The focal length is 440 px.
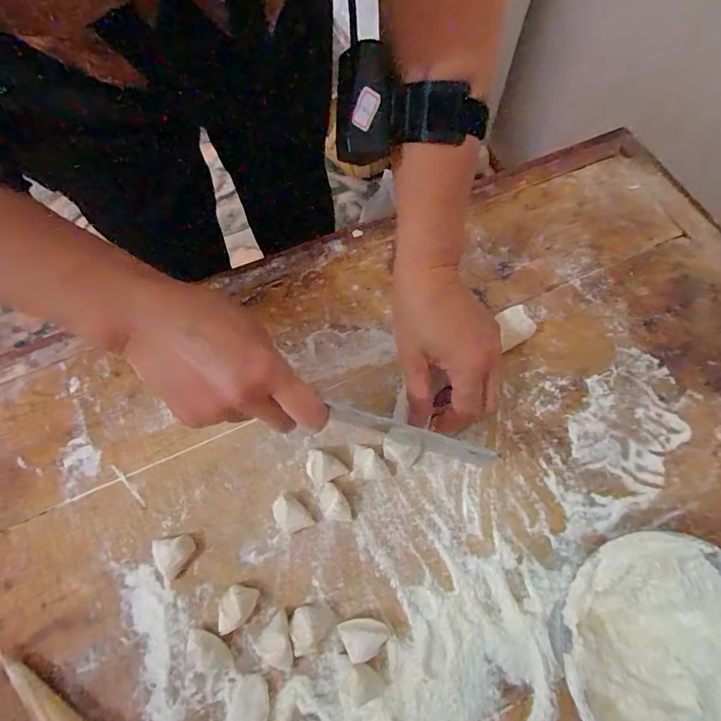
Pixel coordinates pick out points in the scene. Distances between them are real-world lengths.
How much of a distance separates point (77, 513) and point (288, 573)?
180 millimetres

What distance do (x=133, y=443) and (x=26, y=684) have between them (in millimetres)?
172

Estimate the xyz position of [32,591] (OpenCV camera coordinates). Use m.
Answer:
(-0.249, 0.176, 0.335)

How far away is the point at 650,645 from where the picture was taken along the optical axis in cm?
29.6

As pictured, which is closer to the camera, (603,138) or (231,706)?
(231,706)

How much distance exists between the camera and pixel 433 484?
1.177 ft

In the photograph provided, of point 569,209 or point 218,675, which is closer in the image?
point 218,675

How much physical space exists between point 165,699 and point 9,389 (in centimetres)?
30.3

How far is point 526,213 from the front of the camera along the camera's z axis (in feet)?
1.55

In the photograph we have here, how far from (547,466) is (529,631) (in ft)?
0.40

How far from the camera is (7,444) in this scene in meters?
0.39

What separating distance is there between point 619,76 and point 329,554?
80.7cm

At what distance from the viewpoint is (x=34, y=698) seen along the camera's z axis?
0.29 meters

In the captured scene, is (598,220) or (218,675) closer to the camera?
(218,675)

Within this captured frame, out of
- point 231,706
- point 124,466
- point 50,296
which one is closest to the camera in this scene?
point 50,296

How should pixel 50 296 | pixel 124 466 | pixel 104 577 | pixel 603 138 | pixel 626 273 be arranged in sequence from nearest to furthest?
pixel 50 296, pixel 104 577, pixel 124 466, pixel 626 273, pixel 603 138

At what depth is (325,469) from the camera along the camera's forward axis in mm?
348

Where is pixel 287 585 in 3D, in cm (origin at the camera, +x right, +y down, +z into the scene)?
(-5.5, 16.9, 33.0)

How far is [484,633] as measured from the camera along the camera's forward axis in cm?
31.4

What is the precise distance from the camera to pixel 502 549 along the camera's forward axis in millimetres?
337

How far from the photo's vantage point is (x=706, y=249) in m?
0.45

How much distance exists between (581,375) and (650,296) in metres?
0.12

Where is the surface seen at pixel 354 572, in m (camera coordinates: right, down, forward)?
(-0.005, 0.162, 0.334)
